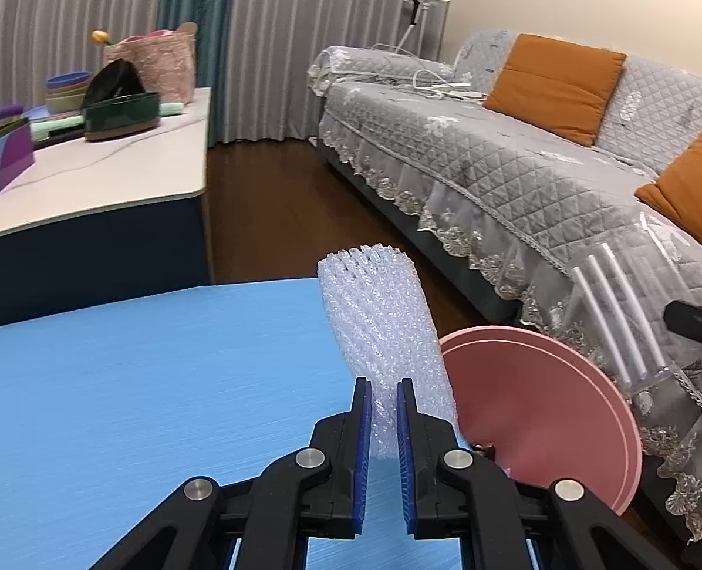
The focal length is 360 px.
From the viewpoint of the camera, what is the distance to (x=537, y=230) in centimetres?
55.6

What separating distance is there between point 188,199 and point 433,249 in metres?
0.696

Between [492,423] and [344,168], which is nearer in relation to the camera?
[492,423]

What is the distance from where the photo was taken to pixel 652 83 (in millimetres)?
725

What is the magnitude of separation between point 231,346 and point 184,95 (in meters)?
0.681

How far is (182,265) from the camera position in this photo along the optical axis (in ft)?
0.985

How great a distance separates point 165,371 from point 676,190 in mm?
699

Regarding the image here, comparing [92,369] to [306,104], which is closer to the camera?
[92,369]

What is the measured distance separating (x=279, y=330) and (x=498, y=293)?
490 millimetres

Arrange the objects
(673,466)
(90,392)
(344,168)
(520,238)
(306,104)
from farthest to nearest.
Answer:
(306,104), (344,168), (520,238), (673,466), (90,392)

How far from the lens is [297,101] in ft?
6.303

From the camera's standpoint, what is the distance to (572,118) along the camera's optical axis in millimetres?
937

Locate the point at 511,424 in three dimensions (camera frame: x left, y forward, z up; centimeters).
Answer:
(-20.7, 41.3, -18.2)

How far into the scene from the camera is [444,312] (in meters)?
0.836

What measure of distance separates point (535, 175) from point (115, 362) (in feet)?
2.103

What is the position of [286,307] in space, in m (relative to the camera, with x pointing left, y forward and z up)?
(0.057, 0.319, -0.020)

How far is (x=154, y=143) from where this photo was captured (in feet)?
1.325

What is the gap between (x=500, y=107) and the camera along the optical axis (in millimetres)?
1176

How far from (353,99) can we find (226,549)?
4.435 ft

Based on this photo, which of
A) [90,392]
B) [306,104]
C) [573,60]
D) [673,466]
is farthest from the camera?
[306,104]

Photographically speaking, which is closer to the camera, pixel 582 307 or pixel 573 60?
pixel 582 307

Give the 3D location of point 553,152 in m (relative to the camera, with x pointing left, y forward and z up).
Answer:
(-0.416, 0.633, 0.284)

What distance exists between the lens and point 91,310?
278 mm
